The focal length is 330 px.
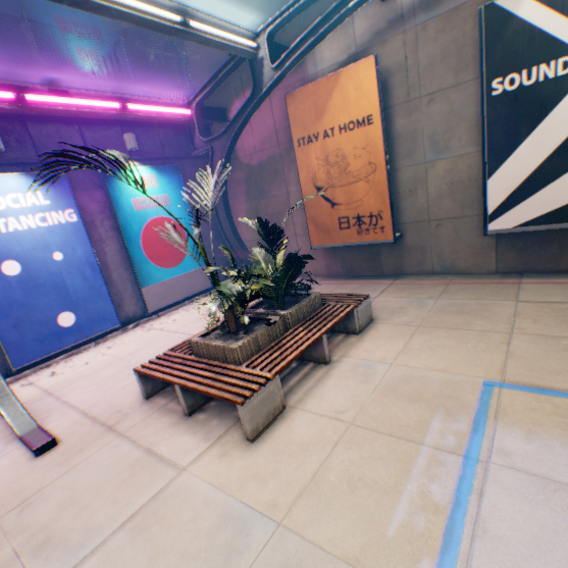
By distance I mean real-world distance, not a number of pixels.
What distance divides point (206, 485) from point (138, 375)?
265 centimetres

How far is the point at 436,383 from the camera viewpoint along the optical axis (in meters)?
4.47

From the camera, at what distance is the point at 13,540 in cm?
337

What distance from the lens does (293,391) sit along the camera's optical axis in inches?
197

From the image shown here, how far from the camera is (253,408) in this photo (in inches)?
161

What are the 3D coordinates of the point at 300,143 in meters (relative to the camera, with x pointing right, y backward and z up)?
(0.47, -9.47, 4.00)

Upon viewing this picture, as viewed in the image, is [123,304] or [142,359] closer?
[142,359]

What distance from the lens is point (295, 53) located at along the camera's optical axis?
8.10 m

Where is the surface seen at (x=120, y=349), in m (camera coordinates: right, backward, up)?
(-4.20, -8.42, -1.70)

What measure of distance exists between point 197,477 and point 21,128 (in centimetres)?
900

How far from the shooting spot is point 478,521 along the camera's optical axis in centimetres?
262

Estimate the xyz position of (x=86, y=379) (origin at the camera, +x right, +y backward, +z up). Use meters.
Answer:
(-4.24, -7.00, -2.07)

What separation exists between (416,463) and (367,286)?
646 centimetres

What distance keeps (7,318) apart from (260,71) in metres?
8.69

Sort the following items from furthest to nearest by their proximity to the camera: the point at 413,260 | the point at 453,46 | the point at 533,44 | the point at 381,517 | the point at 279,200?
the point at 279,200 → the point at 413,260 → the point at 453,46 → the point at 533,44 → the point at 381,517

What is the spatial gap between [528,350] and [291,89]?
930 cm

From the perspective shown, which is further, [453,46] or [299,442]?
[453,46]

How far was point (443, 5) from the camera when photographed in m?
7.36

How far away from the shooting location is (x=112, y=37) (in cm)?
2010

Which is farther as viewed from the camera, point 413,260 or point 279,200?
point 279,200

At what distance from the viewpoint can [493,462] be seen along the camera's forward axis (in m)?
3.12

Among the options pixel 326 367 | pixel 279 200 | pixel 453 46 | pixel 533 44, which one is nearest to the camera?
pixel 326 367

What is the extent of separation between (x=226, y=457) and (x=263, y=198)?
9590mm
